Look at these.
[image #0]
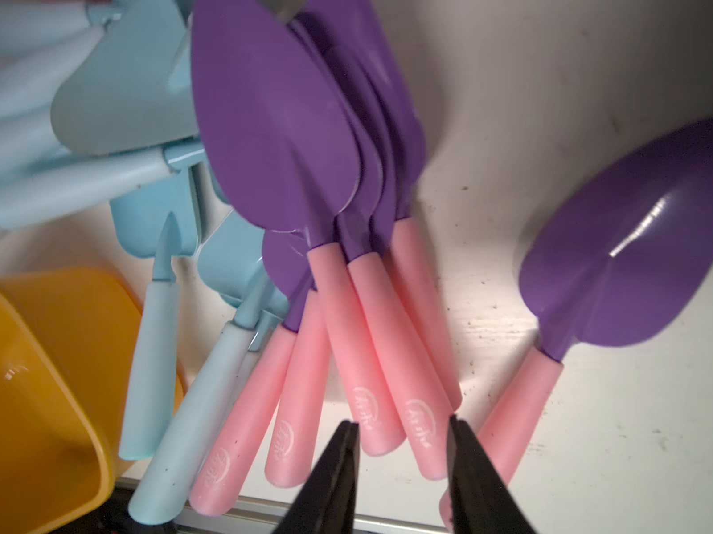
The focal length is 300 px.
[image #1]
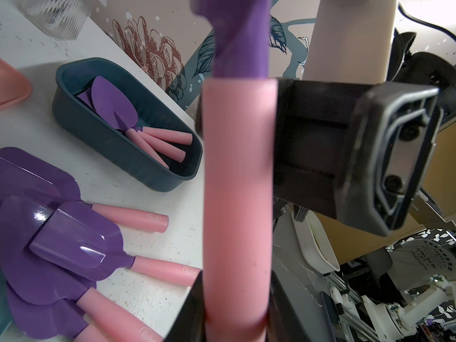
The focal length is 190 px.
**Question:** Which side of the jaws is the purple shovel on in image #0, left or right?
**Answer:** right

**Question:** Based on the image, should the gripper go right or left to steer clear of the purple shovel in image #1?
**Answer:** right

